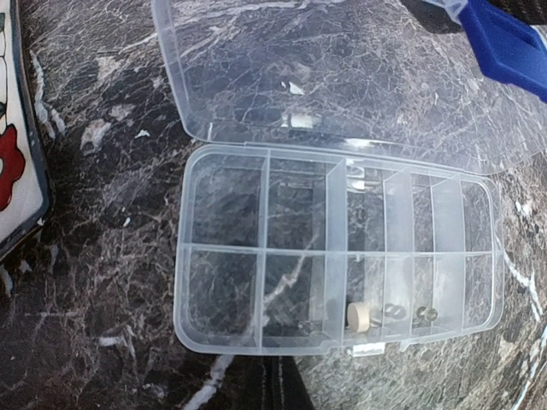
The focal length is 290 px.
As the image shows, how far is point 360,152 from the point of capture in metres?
0.113

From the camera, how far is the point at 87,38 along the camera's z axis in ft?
0.376

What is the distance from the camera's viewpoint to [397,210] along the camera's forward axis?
0.112 meters

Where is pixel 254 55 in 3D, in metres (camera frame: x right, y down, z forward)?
(-0.005, -0.068, 0.121)

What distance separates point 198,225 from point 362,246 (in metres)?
0.061

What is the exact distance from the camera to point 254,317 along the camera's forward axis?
9.8cm

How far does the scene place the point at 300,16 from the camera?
0.424 feet

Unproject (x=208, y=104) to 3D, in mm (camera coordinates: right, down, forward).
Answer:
(-23, -41, 113)

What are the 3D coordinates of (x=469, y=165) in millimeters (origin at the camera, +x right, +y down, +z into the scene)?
(102, -21, 122)

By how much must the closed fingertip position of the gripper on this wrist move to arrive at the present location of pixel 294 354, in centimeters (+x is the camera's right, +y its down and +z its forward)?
(0.7, -0.5, -0.4)

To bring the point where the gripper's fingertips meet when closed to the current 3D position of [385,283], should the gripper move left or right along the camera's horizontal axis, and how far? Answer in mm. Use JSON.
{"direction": "right", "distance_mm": 43}

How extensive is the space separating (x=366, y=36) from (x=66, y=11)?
173mm

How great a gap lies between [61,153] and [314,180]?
106 mm

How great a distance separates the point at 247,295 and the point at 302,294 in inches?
0.77

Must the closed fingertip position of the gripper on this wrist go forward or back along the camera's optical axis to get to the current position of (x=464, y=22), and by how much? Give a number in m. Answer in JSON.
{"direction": "back", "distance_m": 0.048}

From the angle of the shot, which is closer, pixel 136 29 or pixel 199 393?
pixel 199 393

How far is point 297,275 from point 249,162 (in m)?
0.044

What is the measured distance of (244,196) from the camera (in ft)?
0.348

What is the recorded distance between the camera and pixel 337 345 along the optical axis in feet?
0.299

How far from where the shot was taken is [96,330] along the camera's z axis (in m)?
0.091

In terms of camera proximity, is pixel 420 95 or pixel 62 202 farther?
pixel 420 95

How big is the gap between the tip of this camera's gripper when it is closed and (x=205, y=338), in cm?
2.5

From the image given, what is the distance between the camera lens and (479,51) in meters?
0.042

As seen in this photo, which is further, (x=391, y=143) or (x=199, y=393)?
(x=391, y=143)
